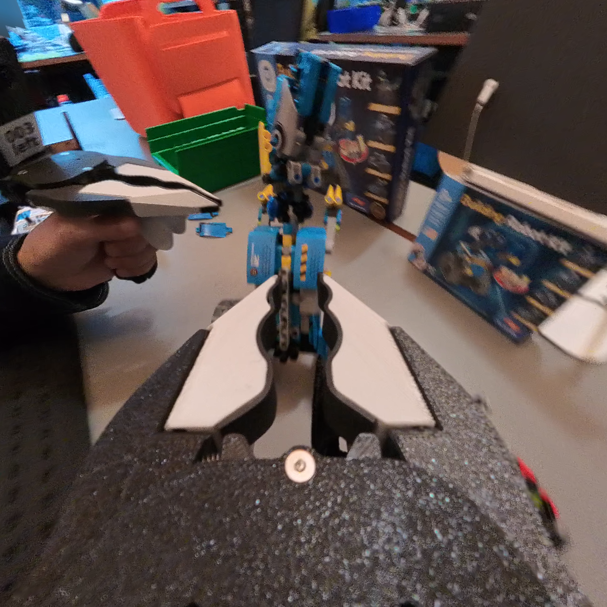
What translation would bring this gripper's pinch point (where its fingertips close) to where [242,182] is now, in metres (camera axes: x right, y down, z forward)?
(-0.149, -0.280, 0.470)

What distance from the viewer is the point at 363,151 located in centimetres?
41.3

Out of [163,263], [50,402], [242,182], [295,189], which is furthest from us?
[242,182]

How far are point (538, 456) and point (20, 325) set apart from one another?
0.561m

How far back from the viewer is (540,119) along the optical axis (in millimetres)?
249

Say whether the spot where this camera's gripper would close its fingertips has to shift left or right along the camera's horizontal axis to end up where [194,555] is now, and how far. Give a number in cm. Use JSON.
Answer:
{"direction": "left", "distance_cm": 1.6}

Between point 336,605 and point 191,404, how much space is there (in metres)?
0.050

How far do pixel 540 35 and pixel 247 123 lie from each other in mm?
676

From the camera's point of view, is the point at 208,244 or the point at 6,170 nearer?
the point at 6,170

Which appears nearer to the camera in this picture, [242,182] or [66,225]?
[66,225]

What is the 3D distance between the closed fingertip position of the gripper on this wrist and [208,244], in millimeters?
370

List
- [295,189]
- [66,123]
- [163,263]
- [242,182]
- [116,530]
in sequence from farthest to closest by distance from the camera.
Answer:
[66,123]
[242,182]
[163,263]
[295,189]
[116,530]

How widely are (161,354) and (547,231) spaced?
0.440 metres

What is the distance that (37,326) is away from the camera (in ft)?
1.084

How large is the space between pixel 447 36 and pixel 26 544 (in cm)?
200.7

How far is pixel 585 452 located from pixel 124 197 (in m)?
0.447

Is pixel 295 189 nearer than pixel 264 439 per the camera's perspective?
Yes

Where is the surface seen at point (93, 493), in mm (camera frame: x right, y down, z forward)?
(-42, 38, 51)

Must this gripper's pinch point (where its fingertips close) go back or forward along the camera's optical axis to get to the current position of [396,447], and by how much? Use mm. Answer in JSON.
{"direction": "back", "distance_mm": 93}

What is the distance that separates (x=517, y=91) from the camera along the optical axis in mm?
262

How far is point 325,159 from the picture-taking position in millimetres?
486

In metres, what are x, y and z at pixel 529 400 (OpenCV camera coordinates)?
(0.229, 0.098, 0.258)

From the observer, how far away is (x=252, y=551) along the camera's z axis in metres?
0.041

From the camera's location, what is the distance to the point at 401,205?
470 mm

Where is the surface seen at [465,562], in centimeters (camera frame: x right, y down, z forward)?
(2.5, 4.1, 4.0)

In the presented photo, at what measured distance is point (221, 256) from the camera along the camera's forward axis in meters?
0.441

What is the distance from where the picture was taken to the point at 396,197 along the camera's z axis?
0.438 m
